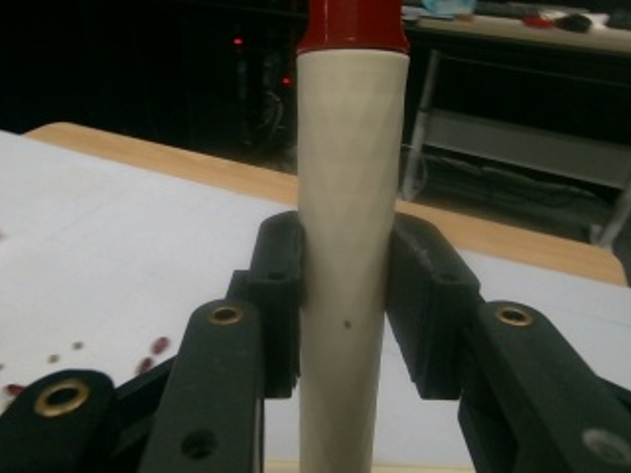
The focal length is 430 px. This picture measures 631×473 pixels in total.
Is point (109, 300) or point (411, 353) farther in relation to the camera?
point (109, 300)

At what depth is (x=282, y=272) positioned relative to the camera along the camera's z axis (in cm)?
7.8

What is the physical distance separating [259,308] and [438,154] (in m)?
2.020

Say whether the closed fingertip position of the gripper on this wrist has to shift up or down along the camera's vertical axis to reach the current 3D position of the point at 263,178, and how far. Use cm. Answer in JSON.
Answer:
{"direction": "up", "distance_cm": 8.0}

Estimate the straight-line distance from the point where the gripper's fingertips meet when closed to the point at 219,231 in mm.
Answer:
327

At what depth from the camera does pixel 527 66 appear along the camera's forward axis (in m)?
0.975

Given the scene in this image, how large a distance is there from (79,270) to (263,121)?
1643 mm

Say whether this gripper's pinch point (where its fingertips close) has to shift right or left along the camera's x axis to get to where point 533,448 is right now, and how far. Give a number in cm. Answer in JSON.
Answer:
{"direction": "right", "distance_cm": 2.0}

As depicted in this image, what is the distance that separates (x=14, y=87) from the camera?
1160 millimetres

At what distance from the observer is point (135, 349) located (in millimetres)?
301

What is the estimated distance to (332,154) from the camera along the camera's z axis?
0.287 feet

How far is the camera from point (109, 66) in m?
1.372

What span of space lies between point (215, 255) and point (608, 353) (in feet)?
1.069

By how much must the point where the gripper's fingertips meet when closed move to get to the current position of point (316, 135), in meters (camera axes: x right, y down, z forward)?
(-0.007, -0.027, -0.025)

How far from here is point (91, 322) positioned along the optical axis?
1.051ft

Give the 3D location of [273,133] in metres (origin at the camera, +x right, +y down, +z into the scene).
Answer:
(-0.198, -0.482, 1.992)

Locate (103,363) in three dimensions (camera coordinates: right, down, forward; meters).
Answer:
(-0.146, 0.087, 0.291)

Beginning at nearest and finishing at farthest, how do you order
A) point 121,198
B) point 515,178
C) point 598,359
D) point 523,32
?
point 598,359 → point 121,198 → point 523,32 → point 515,178

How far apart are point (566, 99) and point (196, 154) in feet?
4.415

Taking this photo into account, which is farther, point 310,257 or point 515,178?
point 515,178

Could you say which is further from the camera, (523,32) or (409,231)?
(523,32)

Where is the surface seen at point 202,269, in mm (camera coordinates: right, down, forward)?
(-100, 29, 377)

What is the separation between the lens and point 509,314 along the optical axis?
74 millimetres

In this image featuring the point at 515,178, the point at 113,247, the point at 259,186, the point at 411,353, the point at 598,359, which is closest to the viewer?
the point at 411,353

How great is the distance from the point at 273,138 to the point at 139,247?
167.3 cm

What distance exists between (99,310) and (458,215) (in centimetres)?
38.1

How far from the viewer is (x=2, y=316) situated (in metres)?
0.321
